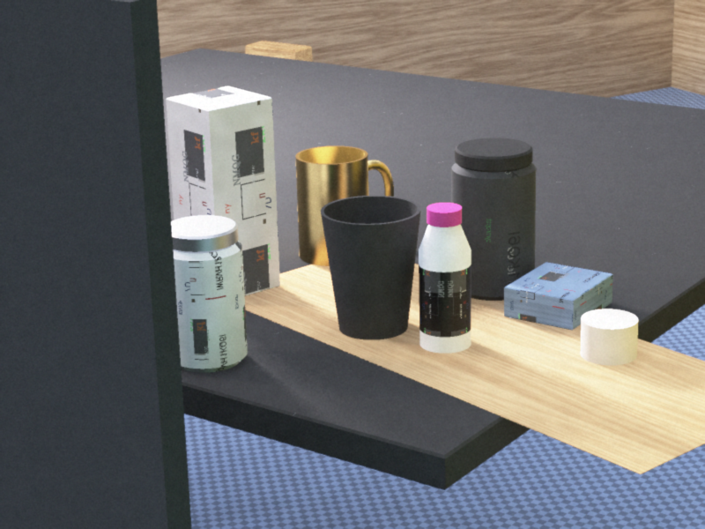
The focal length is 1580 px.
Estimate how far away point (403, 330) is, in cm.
142.5
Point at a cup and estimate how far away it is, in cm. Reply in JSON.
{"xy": [372, 263], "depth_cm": 138.0}
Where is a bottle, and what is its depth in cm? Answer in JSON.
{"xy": [445, 282], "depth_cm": 135.8}
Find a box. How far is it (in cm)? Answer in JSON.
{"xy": [557, 295], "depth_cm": 142.4}
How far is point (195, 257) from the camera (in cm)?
131.6
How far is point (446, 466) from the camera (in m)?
1.191
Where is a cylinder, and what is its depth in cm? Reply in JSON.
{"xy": [609, 337], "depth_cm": 133.5}
